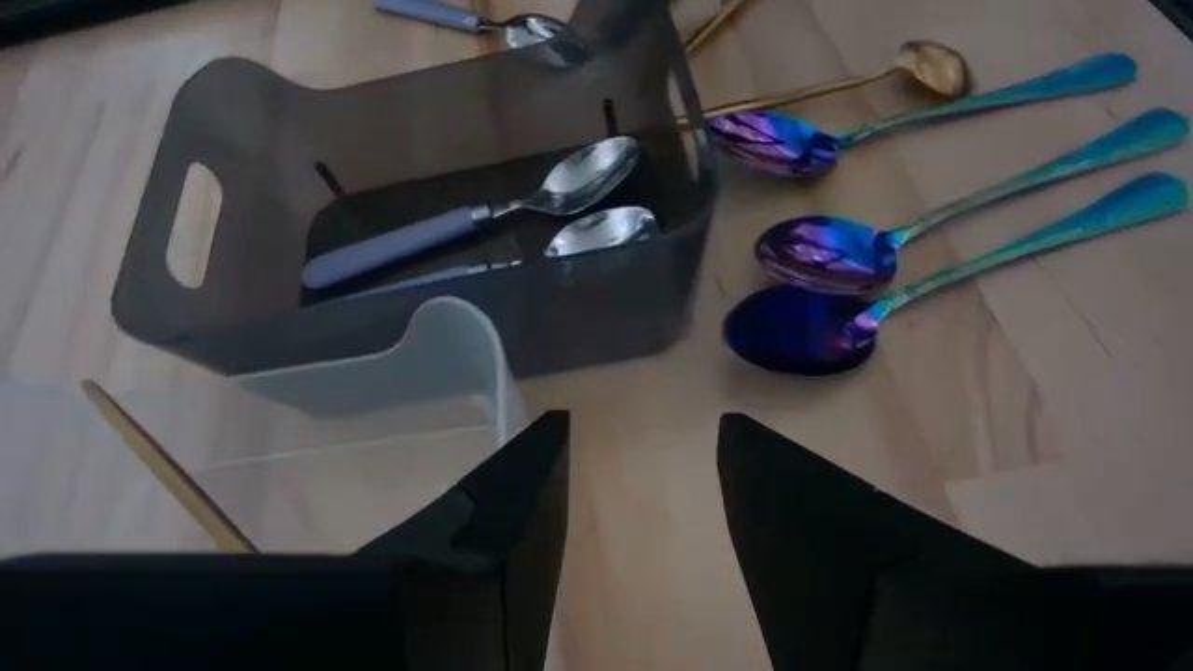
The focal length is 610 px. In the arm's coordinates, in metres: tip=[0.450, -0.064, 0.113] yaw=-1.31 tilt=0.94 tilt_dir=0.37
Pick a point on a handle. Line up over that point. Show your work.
Handle: pixel (1100, 73)
Going straight down, the gripper lands at: (684, 578)
Offset right in the image ≈ 0.210 m
Offset up in the image ≈ 0.210 m
Image right, in the arm's axes = (cos(yaw), sin(yaw)) = (cos(-1.31), sin(-1.31)) = (0.258, -0.966)
Image up, in the arm's axes = (-sin(yaw), cos(yaw)) = (0.966, 0.258)
Move = offset right · image right + offset up · image up = 0.210 · (0.258, -0.966) + 0.210 · (0.966, 0.258) = (0.257, -0.149) m
Goal = tip + move = (0.450, -0.064) + (0.257, -0.149) = (0.707, -0.213) m
Length of the move = √(0.257² + (-0.149)²) = 0.297 m
Lined up before moving (within 0.02 m)? 0.297 ≥ 0.02, so no
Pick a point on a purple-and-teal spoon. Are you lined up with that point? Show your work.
Purple-and-teal spoon: pixel (780, 146)
Going straight down, the gripper lands at: (684, 578)
Offset right in the image ≈ 0.057 m
Offset up in the image ≈ 0.169 m
Image right, in the arm's axes = (cos(yaw), sin(yaw)) = (cos(-1.31), sin(-1.31)) = (0.258, -0.966)
Image up, in the arm's axes = (-sin(yaw), cos(yaw)) = (0.966, 0.258)
Move = offset right · image right + offset up · image up = 0.057 · (0.258, -0.966) + 0.169 · (0.966, 0.258) = (0.178, -0.011) m
Goal = tip + move = (0.450, -0.064) + (0.178, -0.011) = (0.628, -0.075) m
Length of the move = √(0.178² + (-0.011)²) = 0.178 m
Lined up (within 0.02 m)? 0.178 ≥ 0.02, so no
